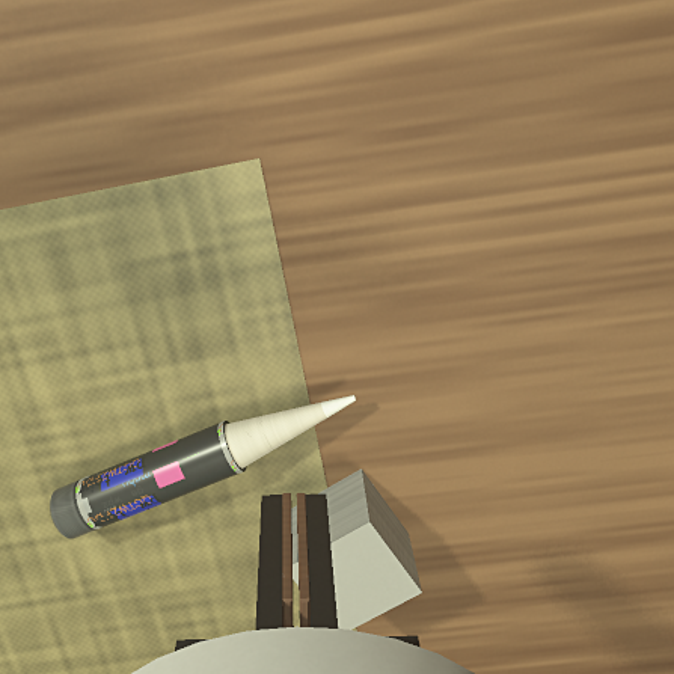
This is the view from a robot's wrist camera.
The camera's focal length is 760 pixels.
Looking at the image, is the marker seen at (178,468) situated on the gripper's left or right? left
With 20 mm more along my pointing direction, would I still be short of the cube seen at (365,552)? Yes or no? Yes.
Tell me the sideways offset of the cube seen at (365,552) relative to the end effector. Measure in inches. right 0.9
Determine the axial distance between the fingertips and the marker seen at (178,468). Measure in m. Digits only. 0.072
